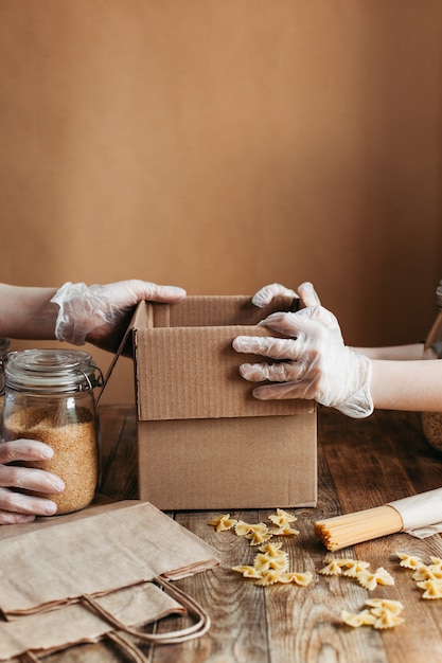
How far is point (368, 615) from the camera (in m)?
0.851
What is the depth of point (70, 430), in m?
1.101
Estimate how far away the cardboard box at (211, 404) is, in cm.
111.4
